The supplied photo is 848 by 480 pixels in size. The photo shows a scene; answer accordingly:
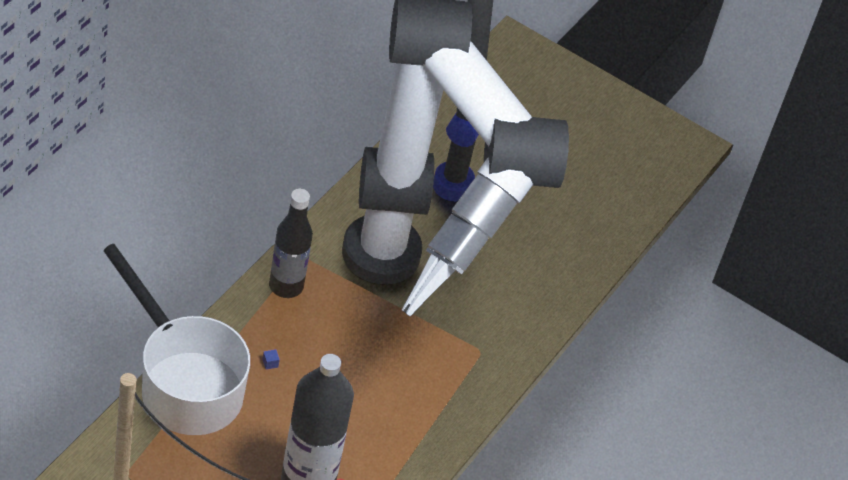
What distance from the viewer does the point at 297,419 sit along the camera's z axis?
10.939 ft

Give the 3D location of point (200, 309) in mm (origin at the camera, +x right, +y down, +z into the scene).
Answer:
(-488, 152, 4807)

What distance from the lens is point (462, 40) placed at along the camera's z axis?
10.898 ft

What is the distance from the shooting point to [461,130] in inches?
149.43

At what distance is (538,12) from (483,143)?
160.8cm

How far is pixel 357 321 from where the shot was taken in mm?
3718

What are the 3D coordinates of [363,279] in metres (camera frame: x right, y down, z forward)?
(-0.104, 0.068, 3.781)

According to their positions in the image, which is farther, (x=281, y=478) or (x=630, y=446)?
(x=630, y=446)

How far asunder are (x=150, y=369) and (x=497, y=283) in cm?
63.6

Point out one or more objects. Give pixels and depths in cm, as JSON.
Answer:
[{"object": "cube", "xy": [270, 359], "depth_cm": 361.3}, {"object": "pot", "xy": [188, 365], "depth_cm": 360.2}]

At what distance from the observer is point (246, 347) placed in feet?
11.579

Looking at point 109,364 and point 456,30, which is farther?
point 109,364

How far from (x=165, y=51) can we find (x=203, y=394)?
1883 mm

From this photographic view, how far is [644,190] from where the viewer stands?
4014mm

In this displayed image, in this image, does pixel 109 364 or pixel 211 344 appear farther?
pixel 109 364

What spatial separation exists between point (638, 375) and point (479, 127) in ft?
5.409

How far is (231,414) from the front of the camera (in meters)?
3.526

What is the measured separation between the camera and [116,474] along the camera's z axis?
10.887 ft
